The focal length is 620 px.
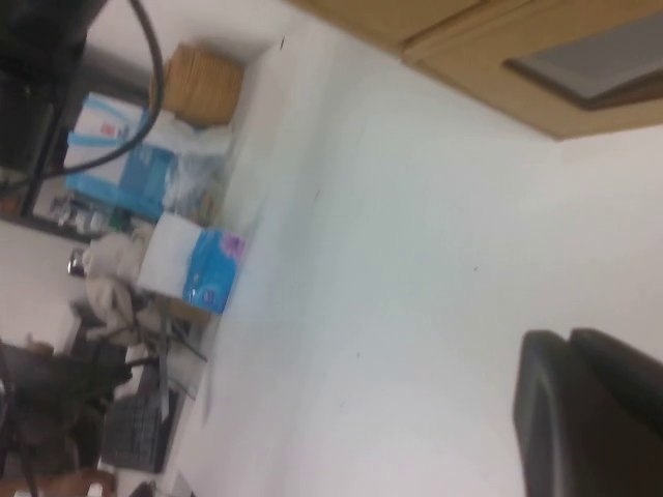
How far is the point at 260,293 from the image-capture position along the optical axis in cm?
87.4

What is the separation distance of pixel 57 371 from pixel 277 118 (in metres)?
0.59

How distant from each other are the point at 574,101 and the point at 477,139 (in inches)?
6.48

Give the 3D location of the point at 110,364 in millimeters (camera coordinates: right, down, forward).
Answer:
(-389, 200, 1151)

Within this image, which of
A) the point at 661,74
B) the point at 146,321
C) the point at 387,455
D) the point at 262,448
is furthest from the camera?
the point at 146,321

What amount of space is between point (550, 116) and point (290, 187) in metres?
0.53

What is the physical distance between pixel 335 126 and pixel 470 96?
1.430 feet

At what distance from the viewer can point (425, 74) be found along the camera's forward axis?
391 millimetres

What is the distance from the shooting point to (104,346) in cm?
113.2

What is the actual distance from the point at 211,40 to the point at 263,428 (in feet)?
2.73

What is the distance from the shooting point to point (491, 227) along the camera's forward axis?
0.49 meters

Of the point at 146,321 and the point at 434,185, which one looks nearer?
the point at 434,185

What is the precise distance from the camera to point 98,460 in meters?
1.35

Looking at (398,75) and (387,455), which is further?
(398,75)

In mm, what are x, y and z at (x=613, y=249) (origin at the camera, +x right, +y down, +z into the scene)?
(182, -4, 397)

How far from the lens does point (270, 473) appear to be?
2.218 ft

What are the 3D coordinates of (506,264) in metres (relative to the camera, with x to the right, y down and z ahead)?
(0.135, 0.007, 0.465)

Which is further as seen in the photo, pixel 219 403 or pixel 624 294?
pixel 219 403

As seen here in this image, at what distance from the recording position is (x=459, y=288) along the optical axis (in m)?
0.50

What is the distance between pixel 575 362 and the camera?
0.315 feet

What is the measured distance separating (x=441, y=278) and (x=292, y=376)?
25.4 centimetres

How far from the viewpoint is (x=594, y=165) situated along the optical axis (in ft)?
1.40

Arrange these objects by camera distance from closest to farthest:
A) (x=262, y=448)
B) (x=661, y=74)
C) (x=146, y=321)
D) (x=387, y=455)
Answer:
(x=661, y=74) < (x=387, y=455) < (x=262, y=448) < (x=146, y=321)
